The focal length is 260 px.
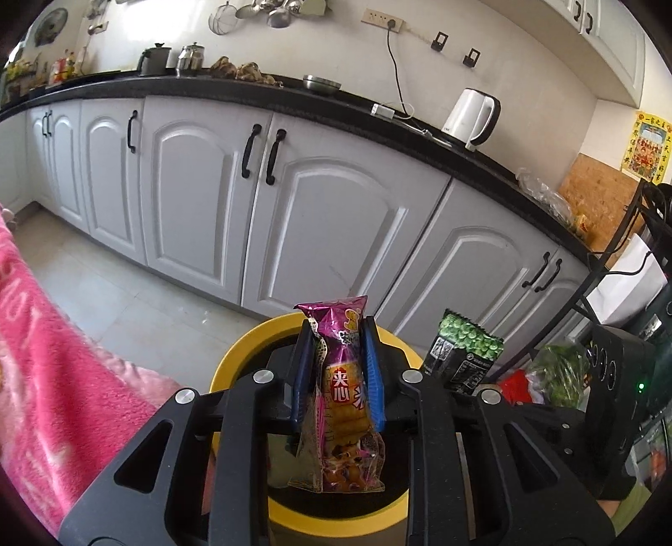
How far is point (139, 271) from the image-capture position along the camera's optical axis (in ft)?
2.74

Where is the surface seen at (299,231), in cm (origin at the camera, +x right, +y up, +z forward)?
(-8.6, 8.6, 60.7)

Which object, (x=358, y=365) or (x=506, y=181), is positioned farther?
(x=506, y=181)

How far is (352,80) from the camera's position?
2.681 ft

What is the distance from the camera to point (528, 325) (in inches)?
26.48

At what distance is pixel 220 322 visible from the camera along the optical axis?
32.62 inches

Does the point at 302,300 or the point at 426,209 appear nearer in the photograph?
the point at 426,209

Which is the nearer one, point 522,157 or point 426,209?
point 426,209

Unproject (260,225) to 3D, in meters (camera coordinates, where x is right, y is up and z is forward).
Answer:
(-0.185, 0.102, 0.612)

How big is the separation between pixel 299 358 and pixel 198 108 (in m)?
0.62

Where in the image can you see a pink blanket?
(51, 378)

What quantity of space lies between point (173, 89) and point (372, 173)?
1.693 feet

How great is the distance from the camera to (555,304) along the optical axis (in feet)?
2.01

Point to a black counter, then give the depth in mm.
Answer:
(336,105), 417 mm

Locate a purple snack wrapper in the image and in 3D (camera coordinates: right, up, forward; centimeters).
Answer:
(342, 399), at (0.3, -5.1, 9.1)

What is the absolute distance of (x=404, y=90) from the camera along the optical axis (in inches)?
32.01

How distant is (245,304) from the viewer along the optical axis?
78.9 centimetres

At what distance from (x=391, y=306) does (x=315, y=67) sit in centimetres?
93.4

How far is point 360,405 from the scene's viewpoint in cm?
9.1

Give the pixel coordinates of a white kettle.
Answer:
[473,114]
